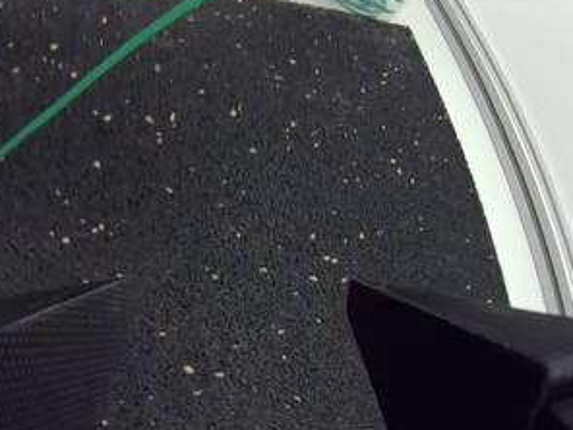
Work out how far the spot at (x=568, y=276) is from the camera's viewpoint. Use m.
About 0.404 metres from the camera.
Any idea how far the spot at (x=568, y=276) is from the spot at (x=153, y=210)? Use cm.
41.8 centimetres or so.
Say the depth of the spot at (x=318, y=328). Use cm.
Maybe 30.2 centimetres.
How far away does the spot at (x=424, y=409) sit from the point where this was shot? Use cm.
Looks like 7.0 centimetres.
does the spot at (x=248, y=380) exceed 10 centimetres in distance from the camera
Yep
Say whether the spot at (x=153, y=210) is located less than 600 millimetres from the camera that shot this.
Yep
